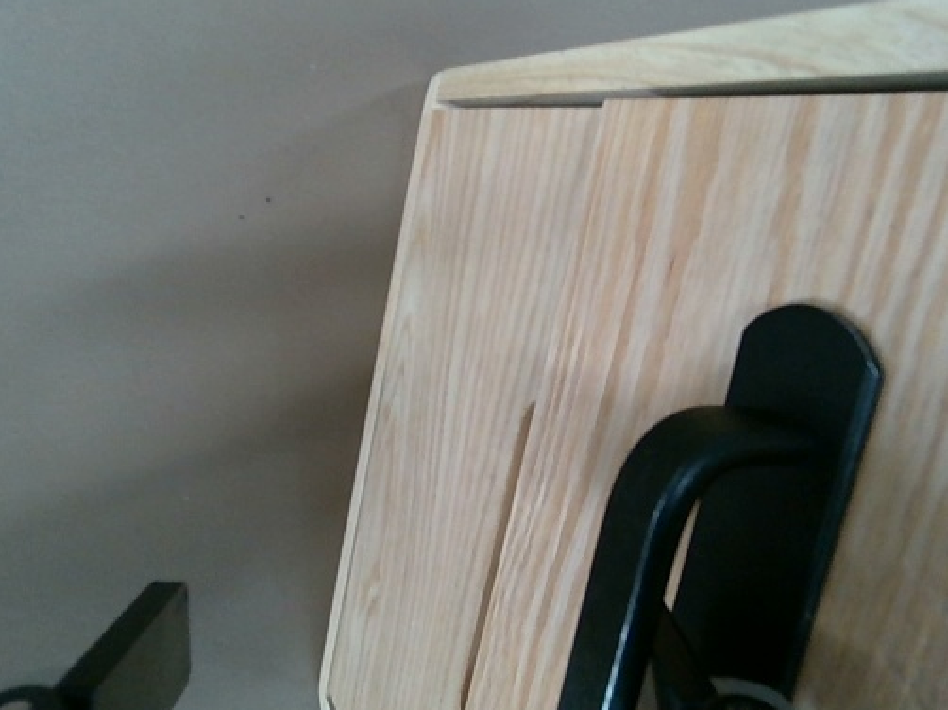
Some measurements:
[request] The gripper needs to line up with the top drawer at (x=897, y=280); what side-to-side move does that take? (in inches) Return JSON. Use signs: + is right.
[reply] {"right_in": 3.5}
